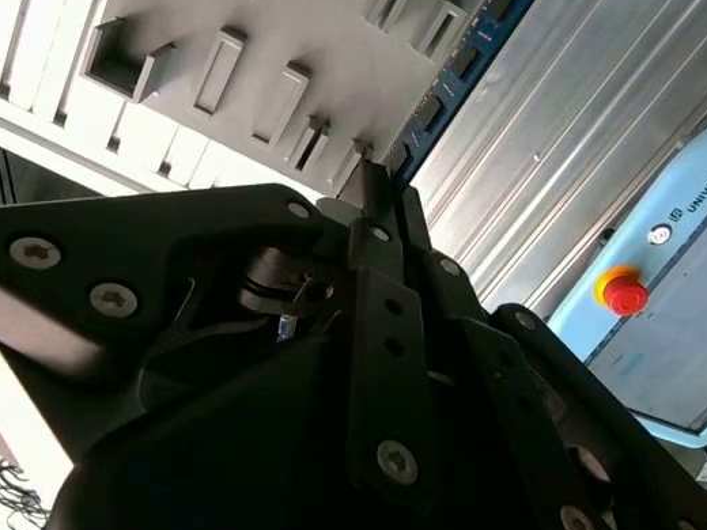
[request] Compute the depth of pixel [627, 143] in camera coordinates. [centimetres] No need to be exact.
[reply] Around 40 cm
[request] Between pixel [627, 143] and pixel [30, 375], how far is it in centimetres? No need to be exact.
[reply] Around 42 cm
[request] Report the depth value at pixel [590, 38]. [centimetres] No need to be exact.
[reply] Around 36 cm
[request] Depth-wise, which is further back, pixel [692, 521] or pixel [113, 2]?
[reply] Pixel [113, 2]
[request] Say the depth of pixel [30, 375]. [centimetres] No need to be exact.
[reply] Around 7 cm
[request] What is the direct line distance between pixel [113, 2] and pixel [590, 38] in centimetres? No need to be exact.
[reply] Around 31 cm
[request] Quick one: depth of pixel [193, 394] in centimetres? No need to be exact.
[reply] Around 7 cm
[request] From pixel [442, 265], how far is pixel [692, 521] in centimetres? No need to be exact.
[reply] Around 7 cm
